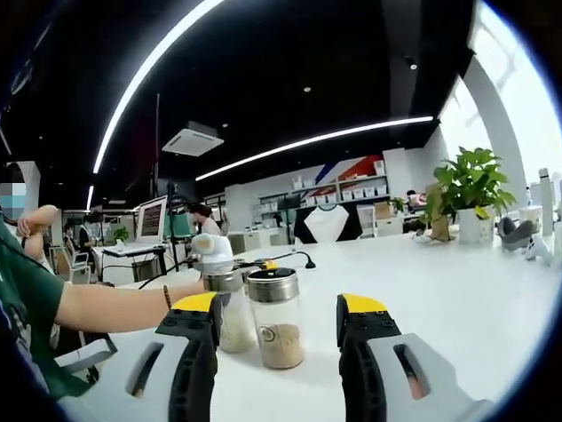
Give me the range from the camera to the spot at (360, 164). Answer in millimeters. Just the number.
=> 4830
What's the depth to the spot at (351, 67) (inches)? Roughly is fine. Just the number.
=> 74
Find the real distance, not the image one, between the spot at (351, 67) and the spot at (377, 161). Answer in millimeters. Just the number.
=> 3180
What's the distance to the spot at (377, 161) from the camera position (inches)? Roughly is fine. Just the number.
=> 178
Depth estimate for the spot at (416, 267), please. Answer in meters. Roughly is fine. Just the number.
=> 0.40
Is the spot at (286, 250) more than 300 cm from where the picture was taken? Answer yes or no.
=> no
